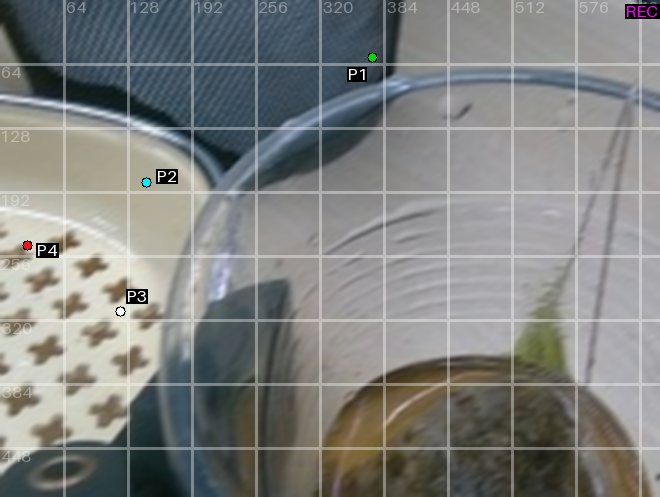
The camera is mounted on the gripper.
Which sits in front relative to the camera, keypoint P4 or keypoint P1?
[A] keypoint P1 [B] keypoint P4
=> [B] keypoint P4
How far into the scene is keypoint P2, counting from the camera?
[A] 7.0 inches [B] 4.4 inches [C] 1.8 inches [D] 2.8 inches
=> [A] 7.0 inches
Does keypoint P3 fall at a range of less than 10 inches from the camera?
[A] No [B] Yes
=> [B] Yes
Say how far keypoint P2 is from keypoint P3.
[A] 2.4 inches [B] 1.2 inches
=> [B] 1.2 inches
